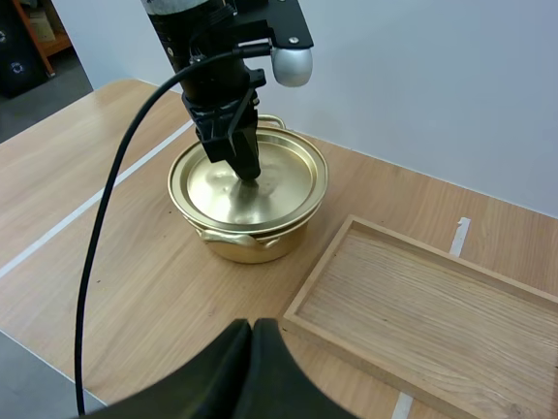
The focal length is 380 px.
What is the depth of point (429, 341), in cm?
36.6
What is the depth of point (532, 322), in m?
0.380
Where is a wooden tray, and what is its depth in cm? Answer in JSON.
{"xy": [471, 340], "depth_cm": 36.7}
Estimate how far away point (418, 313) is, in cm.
38.6
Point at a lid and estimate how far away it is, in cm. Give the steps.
Location: (219, 202)
Endpoints: (174, 202), (326, 163)
Span in the image = √((326 − 174)² + (202 − 163)²) = 157 px
True span ≈ 17.4 cm
Depth = focal length × true span ÷ span in the image = 380 × 17.4 ÷ 157 = 42.1 cm
